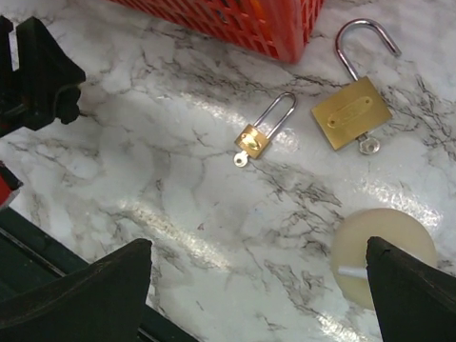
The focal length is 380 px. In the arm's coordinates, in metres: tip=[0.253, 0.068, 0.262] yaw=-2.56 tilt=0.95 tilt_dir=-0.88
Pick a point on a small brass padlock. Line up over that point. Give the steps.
Small brass padlock: at (252, 140)
Where the gripper would land: (304, 229)
Error right in the picture ≈ -0.053 m
Error up in the picture ≈ 0.095 m
Picture right, in the arm's axes = (cos(yaw), sin(yaw)) = (cos(-2.56), sin(-2.56)) = (-0.836, -0.549)
Picture up, in the arm's axes = (-sin(yaw), cos(yaw)) = (0.549, -0.836)
Move = error right × picture right + error up × picture up = -0.053 × (-0.836, -0.549) + 0.095 × (0.549, -0.836) = (0.096, -0.050) m
Target = tip + move = (0.253, 0.068) + (0.096, -0.050) = (0.349, 0.018) m
Length of the move = √(0.096² + (-0.050)²) = 0.108 m
Already lined up (within 0.02 m)? 0.108 ≥ 0.02, so no
